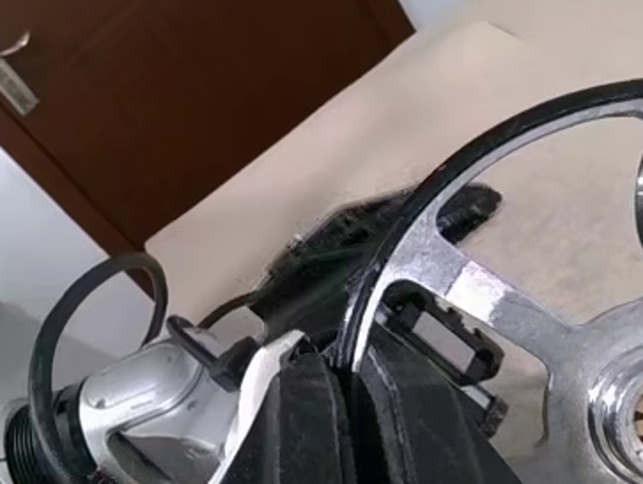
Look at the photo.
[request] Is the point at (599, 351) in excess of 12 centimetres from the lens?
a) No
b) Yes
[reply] a
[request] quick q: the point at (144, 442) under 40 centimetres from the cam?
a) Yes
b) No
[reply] a
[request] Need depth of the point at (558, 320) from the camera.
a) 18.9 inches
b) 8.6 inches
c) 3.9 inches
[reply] c
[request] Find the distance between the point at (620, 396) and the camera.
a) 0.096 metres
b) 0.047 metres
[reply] a
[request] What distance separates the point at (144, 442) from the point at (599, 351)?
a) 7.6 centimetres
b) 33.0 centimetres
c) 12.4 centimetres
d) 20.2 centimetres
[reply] d
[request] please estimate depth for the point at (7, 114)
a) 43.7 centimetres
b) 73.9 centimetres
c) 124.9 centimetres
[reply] c
